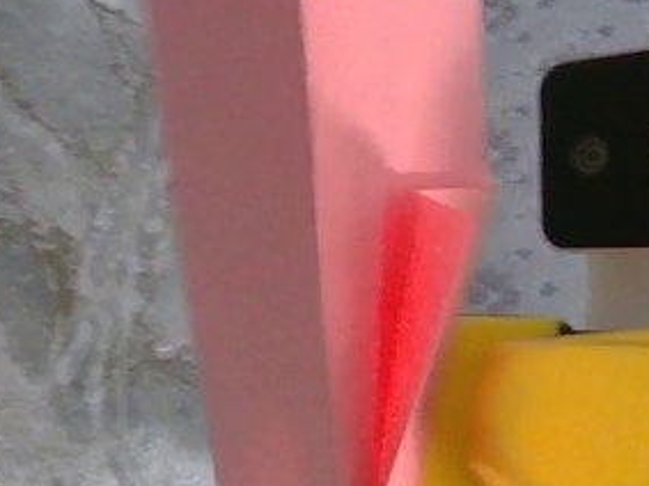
Camera-to-point at (124, 124) range?
A: 65.4 cm
B: 34.8 cm
B
Looking at this photo, what's the depth of the point at (63, 267)?
A: 84.4 cm
B: 31.2 cm
C: 18.9 cm
D: 51.3 cm
B
Tell me the distance from the viewpoint to the point at (549, 386).
A: 15.8 cm
B: 4.8 cm
C: 10.6 cm
D: 7.1 cm
C
Based on this photo, what's the distance between the point at (63, 267) and the point at (124, 124)?
A: 6.6 cm
B: 12.4 cm
A
What is the distance between the camera and the point at (558, 342)?
A: 10.9 cm
B: 5.8 cm
A
Say which is more distant from the camera: the point at (647, 207) or the point at (134, 276).
A: the point at (134, 276)
B: the point at (647, 207)
A
Please report the distance between the lens and the point at (166, 441).
A: 36.2 cm
B: 74.3 cm
A
